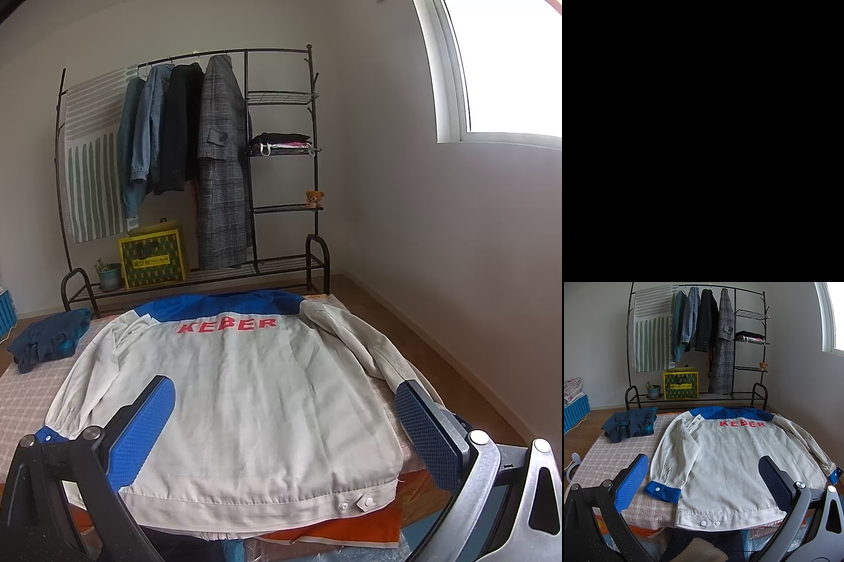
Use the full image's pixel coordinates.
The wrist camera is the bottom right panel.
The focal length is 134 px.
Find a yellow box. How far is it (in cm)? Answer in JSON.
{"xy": [680, 385], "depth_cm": 120.4}
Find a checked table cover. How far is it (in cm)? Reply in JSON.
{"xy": [611, 458], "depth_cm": 46.1}
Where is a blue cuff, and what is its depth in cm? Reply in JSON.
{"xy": [661, 491], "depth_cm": 33.7}
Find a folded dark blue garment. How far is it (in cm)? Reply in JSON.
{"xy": [631, 424], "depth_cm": 57.2}
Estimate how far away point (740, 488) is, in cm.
34.6
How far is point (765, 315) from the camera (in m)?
0.97
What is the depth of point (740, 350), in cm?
147.3
